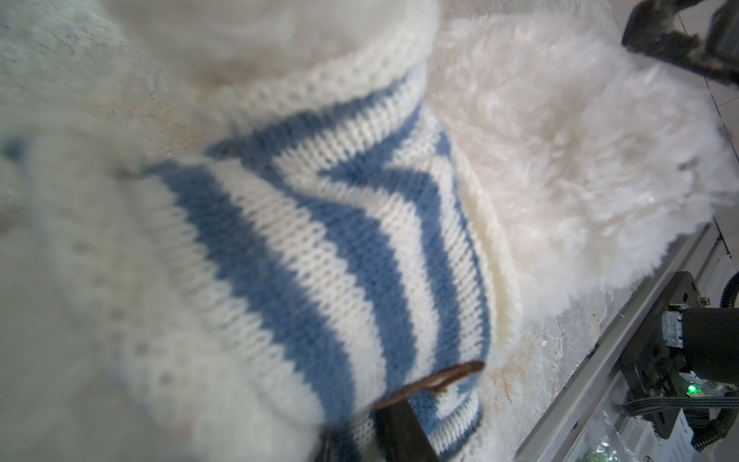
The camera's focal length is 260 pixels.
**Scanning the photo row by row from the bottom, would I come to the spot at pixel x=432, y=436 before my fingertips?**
Yes.

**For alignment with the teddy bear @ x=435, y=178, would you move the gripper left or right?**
Right.

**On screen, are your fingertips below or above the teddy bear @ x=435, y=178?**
Below.

